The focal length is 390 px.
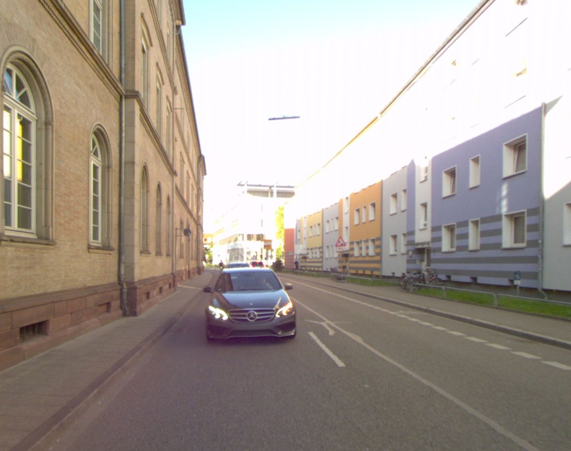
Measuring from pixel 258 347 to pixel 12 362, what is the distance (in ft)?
14.1

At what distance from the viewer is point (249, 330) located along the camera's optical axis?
293 inches

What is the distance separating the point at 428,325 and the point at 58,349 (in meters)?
9.19

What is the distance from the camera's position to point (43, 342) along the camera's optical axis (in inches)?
228

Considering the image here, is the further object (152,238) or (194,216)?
(194,216)

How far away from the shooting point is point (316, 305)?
48.0 ft

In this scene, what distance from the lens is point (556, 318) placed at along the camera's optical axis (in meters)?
11.2

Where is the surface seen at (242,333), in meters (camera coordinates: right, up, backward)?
(-0.90, -2.11, -7.45)

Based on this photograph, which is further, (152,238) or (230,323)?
(152,238)

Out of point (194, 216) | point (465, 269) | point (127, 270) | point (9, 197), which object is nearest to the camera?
point (9, 197)

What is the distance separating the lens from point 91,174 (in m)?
9.00

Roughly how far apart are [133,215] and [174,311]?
145 inches

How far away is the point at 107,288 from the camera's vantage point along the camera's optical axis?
29.5 feet

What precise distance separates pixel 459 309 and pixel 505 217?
4825mm

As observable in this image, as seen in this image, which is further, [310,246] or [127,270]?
[310,246]

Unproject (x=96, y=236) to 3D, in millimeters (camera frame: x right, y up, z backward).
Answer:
(-4618, -256, -9025)

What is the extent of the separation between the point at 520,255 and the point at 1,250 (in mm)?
16271

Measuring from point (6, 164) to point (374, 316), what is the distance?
1041 cm

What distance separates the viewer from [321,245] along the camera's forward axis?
153 feet

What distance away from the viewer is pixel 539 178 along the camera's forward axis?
1492 centimetres

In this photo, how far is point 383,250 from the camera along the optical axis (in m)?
29.4

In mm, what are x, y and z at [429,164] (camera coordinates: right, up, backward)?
(7679, 3210, -23359)

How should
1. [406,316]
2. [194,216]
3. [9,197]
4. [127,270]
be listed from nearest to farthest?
[9,197], [127,270], [406,316], [194,216]
